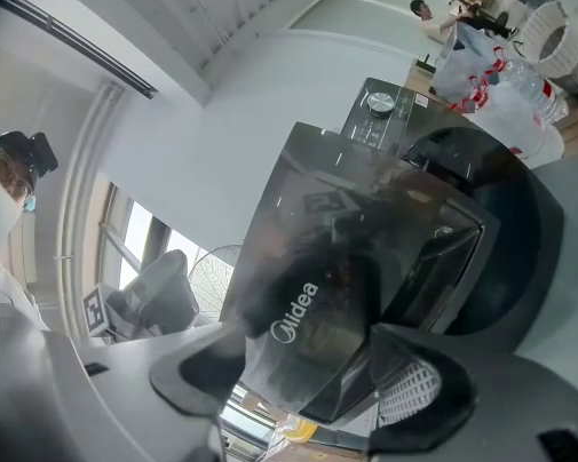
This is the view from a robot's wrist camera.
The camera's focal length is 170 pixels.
**how far between the spot at <222, 204> and the spot at <405, 149>
[meters]**
1.29 metres

**Ranking the spot at <371, 138> and the spot at <190, 221> by distance from the camera, which comes out farther?**
the spot at <190, 221>

**how far away is the spot at <220, 116> from the camera in this shot
[meters]**
1.41 metres

**In terms of depth, which comes first from the camera: the spot at <405, 149> or the spot at <261, 172>?**
the spot at <405, 149>

**Where along the depth axis is the spot at <179, 325>, counting from the camera, in meters?**
0.21 metres

